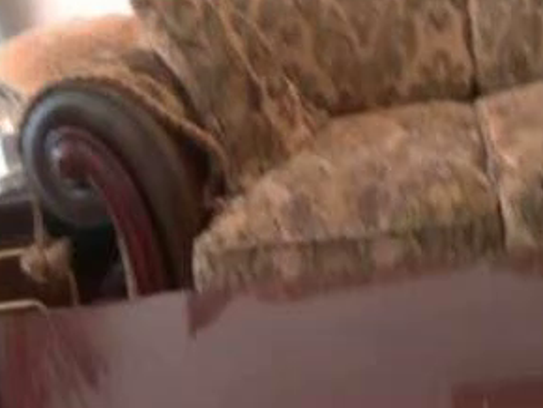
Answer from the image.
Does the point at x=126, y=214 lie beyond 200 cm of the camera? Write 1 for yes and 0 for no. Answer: 0
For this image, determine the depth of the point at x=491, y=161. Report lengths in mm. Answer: Around 1010 mm.
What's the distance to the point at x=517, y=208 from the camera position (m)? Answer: 0.912 m.
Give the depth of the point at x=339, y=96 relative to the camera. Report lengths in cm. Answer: 150.1 cm.
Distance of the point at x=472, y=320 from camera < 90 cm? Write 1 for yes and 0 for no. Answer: 1
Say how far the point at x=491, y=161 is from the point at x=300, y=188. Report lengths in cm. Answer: Roughly 32.7 cm.
